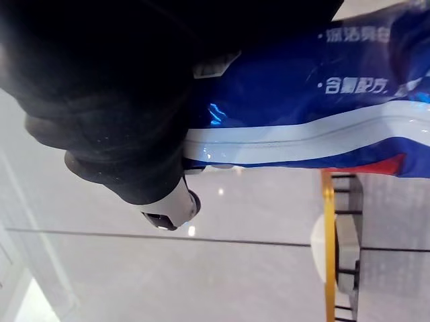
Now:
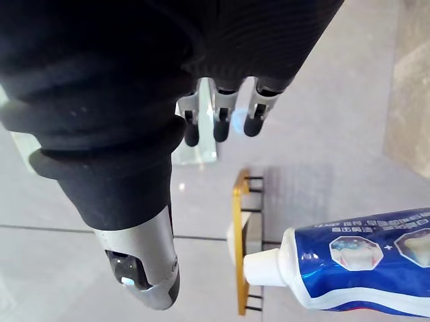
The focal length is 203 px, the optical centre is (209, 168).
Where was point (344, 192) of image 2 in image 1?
out of view
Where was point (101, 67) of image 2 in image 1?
on the gripper
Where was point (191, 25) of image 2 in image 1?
on the gripper
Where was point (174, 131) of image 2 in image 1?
on the gripper
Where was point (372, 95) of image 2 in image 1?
out of view
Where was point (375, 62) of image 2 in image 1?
out of view
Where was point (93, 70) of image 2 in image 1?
on the gripper
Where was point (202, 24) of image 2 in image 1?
on the gripper
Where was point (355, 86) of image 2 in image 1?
out of view
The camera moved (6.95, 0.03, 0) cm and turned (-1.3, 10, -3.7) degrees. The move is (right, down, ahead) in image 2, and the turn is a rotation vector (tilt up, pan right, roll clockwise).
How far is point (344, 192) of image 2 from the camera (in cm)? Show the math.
In image 1: out of view, so can't triangulate
Depth ≈ 41.3 cm
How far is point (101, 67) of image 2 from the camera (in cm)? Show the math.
In image 1: it moves with the camera, so can't triangulate
Depth ≈ 3.8 cm
